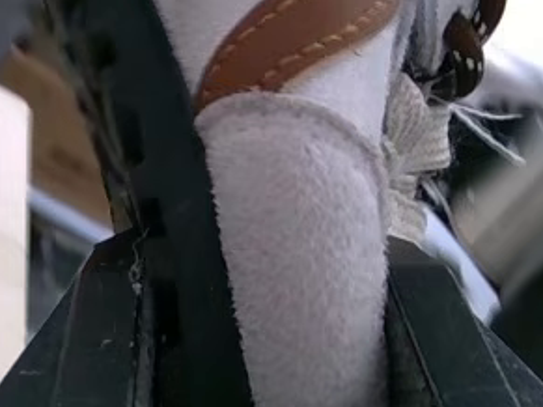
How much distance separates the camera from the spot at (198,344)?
7.2 cm
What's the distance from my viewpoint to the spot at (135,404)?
6.1 cm
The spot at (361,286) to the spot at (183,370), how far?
1.9 cm
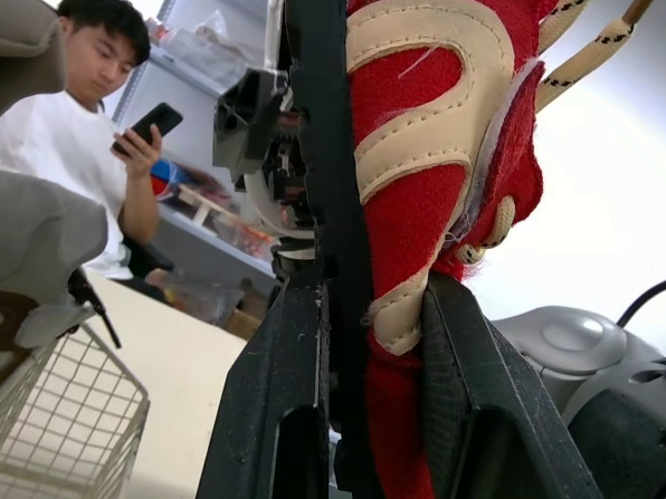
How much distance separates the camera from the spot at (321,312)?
7.5 cm
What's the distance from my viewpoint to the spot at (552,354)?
26.2 cm
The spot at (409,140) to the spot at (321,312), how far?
3.4 cm
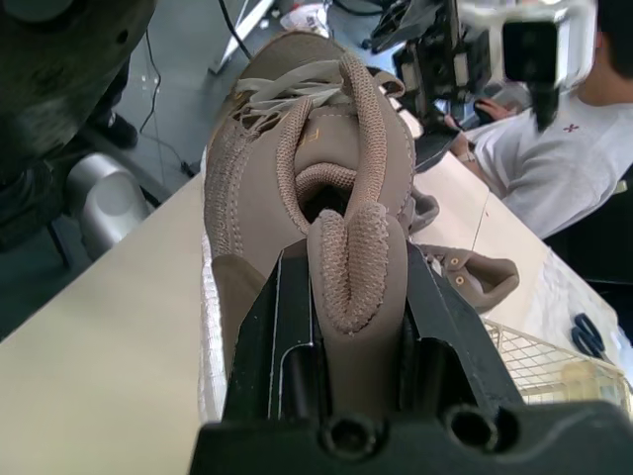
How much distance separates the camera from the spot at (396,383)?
6.8 cm
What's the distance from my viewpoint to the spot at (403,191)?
9.2 cm
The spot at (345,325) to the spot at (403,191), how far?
4.2 cm
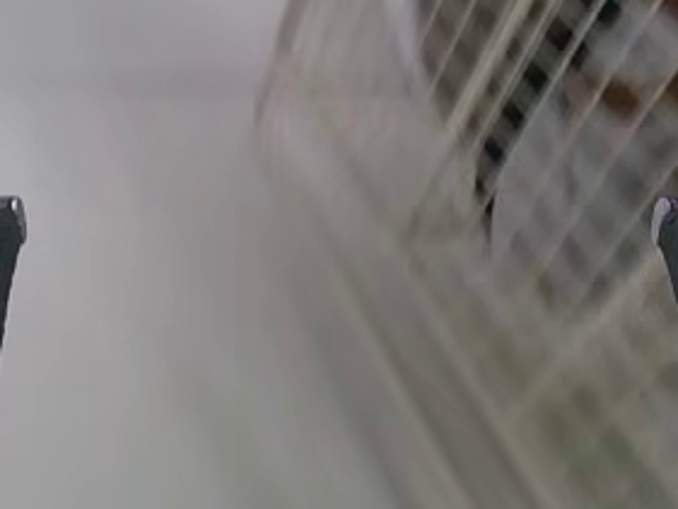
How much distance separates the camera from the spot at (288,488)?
25.5 cm
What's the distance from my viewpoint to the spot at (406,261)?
32.6 cm
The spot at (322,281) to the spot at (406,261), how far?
3.3 cm
